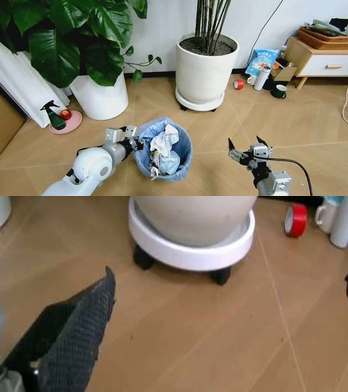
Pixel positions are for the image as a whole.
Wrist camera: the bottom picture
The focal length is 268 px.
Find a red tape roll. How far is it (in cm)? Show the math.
Pixel: (295, 220)
Edge pixels: (284, 220), (307, 220)
Size in the image = 307 − 284 = 23 px
Physical size ≈ 8.2 cm
Distance = focal length × physical size / size in the image = 268 × 8.2 / 23 = 95.5 cm
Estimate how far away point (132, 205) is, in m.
0.773
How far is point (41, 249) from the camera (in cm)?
78.4
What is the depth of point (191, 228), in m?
0.667
